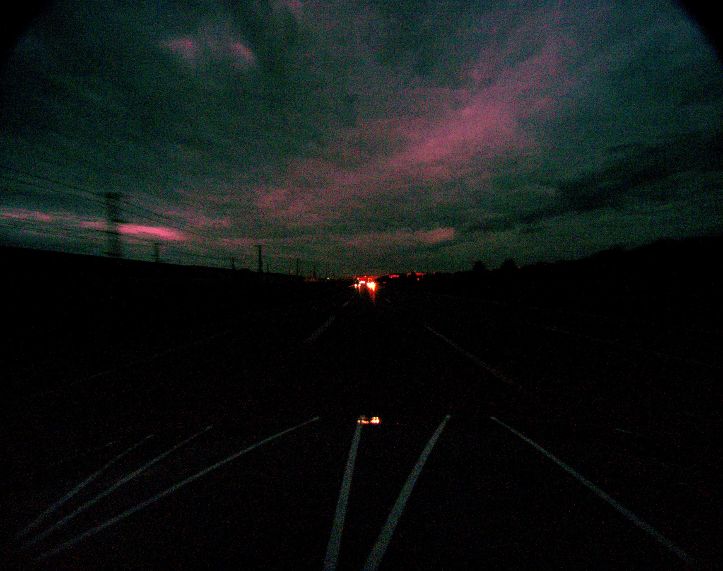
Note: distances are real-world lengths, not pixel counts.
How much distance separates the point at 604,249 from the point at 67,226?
77.8 meters

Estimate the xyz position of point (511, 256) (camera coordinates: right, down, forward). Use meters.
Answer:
(38.18, -8.17, 65.39)

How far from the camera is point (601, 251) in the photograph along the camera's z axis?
42768 millimetres

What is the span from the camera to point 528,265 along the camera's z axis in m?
65.4

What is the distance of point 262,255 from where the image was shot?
75.1 metres

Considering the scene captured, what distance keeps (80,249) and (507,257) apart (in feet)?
265

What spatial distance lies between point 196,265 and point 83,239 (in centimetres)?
1459

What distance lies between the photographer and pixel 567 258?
55.2 metres

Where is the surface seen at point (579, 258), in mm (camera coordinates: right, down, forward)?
(41816, -5704, 48970)

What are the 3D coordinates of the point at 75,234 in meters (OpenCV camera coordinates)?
(-34.29, -6.41, 30.33)

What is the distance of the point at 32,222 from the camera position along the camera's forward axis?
2314 cm

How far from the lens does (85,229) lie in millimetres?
27599

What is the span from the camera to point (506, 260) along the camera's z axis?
6532 centimetres

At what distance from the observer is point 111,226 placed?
101ft

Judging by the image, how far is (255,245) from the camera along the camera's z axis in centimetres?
7496

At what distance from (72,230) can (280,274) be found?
36.6 m
